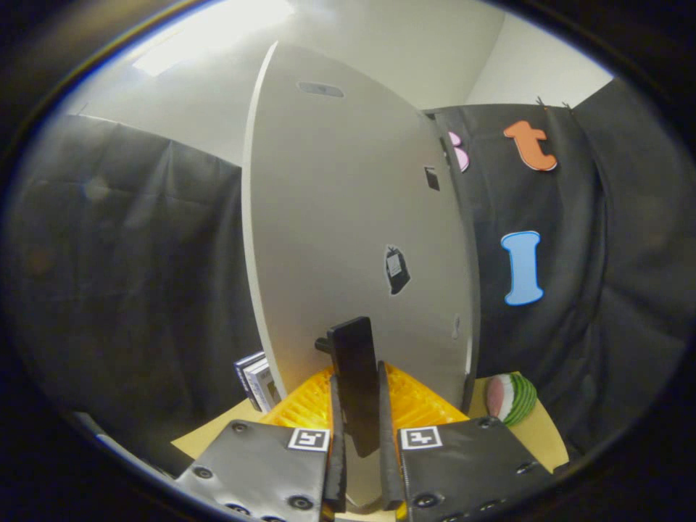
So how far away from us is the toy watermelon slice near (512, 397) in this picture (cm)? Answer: 41.7 centimeters
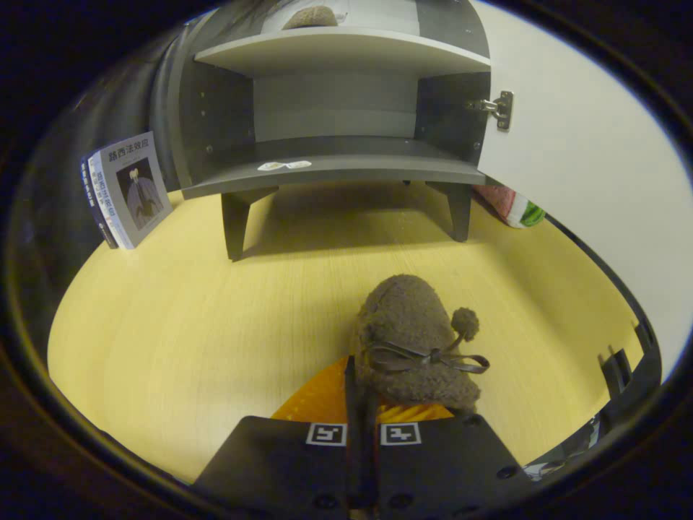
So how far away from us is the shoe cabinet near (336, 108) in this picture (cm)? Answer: 39.8 centimeters
